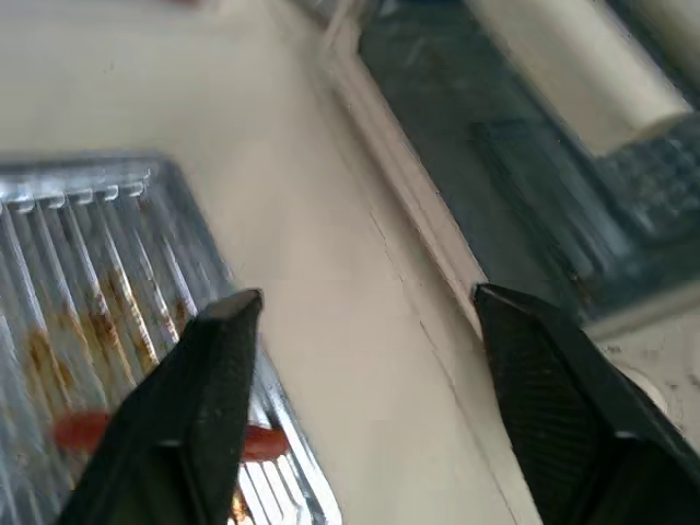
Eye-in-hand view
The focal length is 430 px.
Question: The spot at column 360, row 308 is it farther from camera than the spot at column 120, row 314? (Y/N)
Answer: Y.

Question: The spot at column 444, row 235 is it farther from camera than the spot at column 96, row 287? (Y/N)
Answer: Y.

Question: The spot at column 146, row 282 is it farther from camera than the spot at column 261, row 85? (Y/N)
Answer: N.

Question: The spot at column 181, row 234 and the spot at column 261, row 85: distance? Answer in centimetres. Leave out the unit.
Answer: 15.1

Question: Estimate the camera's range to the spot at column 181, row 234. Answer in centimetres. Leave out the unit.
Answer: 23.3

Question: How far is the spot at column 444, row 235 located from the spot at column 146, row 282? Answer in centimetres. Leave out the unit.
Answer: 18.0

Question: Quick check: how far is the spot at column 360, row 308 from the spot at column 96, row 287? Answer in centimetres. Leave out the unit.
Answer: 14.6

